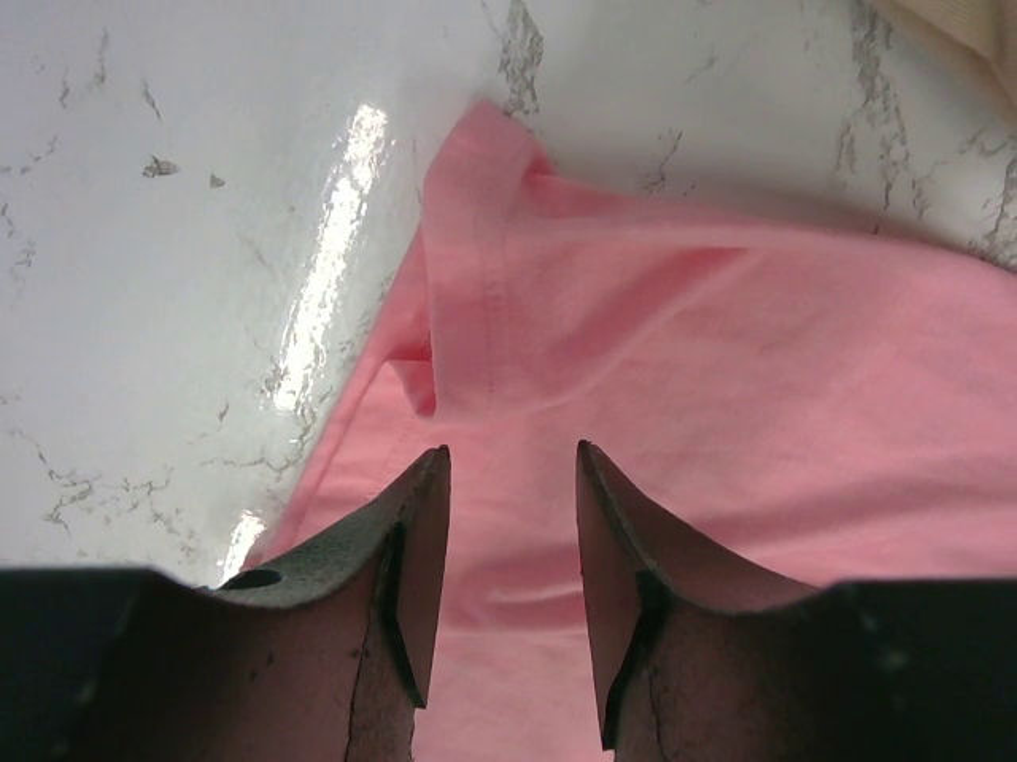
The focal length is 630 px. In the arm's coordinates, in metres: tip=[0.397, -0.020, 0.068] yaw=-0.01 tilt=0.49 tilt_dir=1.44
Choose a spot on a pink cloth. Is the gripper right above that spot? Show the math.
Pink cloth: at (803, 388)
Where the gripper would land: (505, 408)
Error right in the picture: about 0.101 m
Error up in the picture: about -0.008 m, ignoring height (the point only appears above the landing spot because of the viewpoint)
Picture right, in the arm's axes = (cos(yaw), sin(yaw)) = (cos(-0.01), sin(-0.01)) = (1.000, -0.010)
Picture up, in the arm's axes = (-sin(yaw), cos(yaw)) = (0.010, 1.000)
Move = error right * picture right + error up * picture up = 0.101 * (1.000, -0.010) + (-0.008) * (0.010, 1.000) = (0.101, -0.009) m
Goal = tip + move = (0.397, -0.020) + (0.101, -0.009) = (0.498, -0.029) m
Length of the move = sqrt(0.101^2 + (-0.009)^2) = 0.101 m
Lined up (within 0.02 m)? 0.101 >= 0.02, so no
